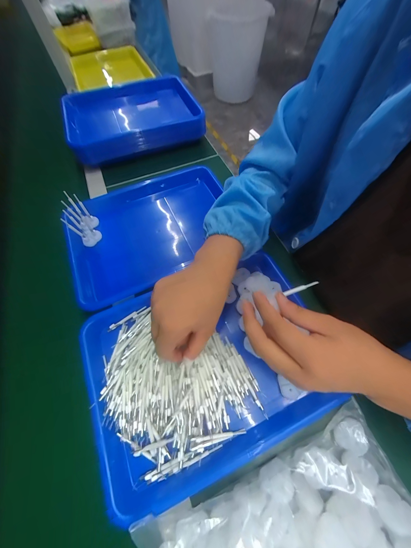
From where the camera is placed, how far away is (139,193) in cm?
44.6

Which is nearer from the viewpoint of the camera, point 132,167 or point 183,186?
point 183,186

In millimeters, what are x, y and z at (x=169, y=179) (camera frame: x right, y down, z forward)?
(-82, -217, 462)

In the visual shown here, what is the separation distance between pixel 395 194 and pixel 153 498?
1.331 feet

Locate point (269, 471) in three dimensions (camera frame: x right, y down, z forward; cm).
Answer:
(7.7, 23.5, 24.1)

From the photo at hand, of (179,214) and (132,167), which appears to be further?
(132,167)

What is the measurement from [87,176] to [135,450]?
0.57 m

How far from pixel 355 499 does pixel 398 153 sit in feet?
1.17

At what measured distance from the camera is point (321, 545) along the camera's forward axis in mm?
195

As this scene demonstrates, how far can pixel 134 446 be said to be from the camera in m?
0.25

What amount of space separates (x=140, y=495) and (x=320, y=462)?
214mm

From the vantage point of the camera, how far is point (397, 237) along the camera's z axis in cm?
20.1

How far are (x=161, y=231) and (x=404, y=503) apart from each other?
495 millimetres

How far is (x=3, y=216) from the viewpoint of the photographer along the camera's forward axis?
0.56 metres

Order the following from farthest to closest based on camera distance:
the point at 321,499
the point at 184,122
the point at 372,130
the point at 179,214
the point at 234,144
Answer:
the point at 234,144 > the point at 184,122 > the point at 179,214 > the point at 321,499 > the point at 372,130

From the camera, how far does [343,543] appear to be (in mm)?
196

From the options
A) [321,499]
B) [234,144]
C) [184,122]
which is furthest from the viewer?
[234,144]

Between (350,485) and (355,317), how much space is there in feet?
0.61

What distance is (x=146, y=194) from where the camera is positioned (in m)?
0.45

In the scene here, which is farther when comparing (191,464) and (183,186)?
(183,186)

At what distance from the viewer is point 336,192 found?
22.2 cm

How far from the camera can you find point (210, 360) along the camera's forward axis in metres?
0.29

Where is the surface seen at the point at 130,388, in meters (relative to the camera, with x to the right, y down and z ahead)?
(-0.098, 0.150, 0.264)
